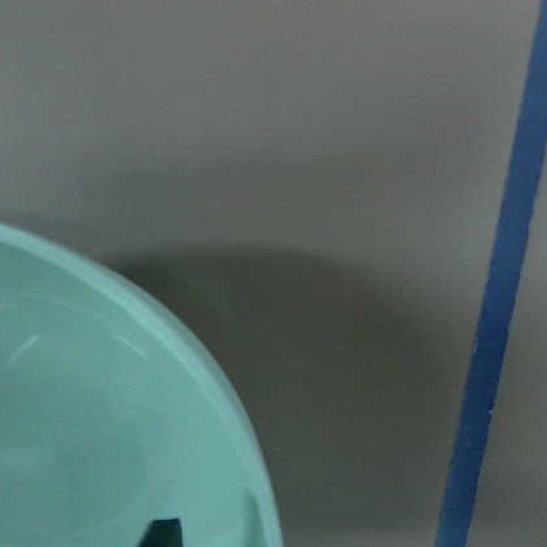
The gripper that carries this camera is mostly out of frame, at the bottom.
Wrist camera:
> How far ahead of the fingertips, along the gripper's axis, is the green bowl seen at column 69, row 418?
The green bowl seen at column 69, row 418 is 21 mm ahead.
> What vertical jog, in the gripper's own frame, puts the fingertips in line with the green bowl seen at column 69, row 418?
It's 24 mm up in the gripper's frame.
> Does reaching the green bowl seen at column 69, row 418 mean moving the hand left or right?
Left, as far as I can tell.
